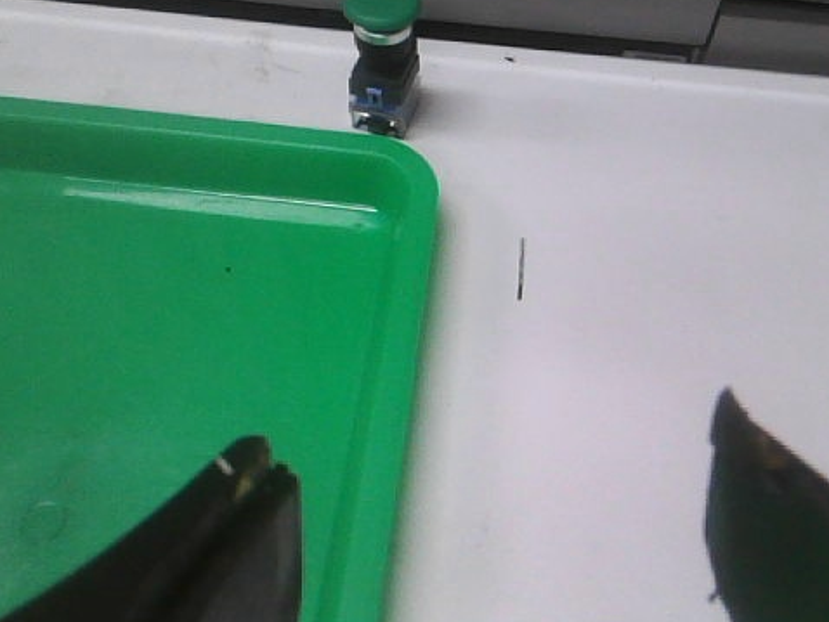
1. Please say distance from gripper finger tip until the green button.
The green button is 34.3 centimetres away.
